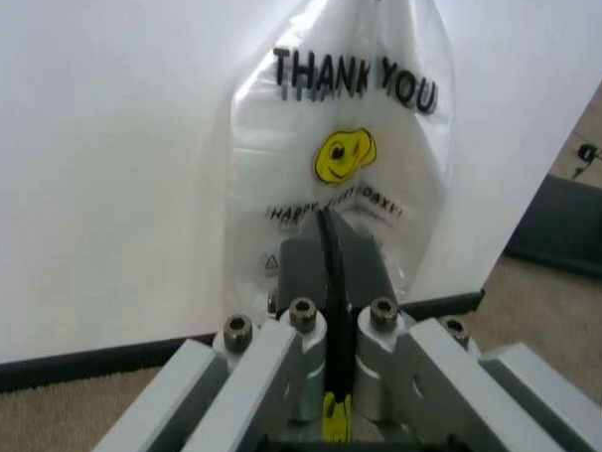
Operator: Camera distance of the spot at (117, 204)?
Robot: Roughly 41.4cm
Operator: Which is at less depth: the spot at (441, 281) or the spot at (101, 274)?
Robot: The spot at (101, 274)
Operator: Please estimate how far the spot at (117, 204) lies from the spot at (377, 179).
Robot: Roughly 36.6cm
Operator: What's the range from the camera to the spot at (488, 219)?
Robot: Roughly 67.9cm
Operator: Depth of the spot at (409, 233) from the viewer?
Robot: Roughly 49.9cm
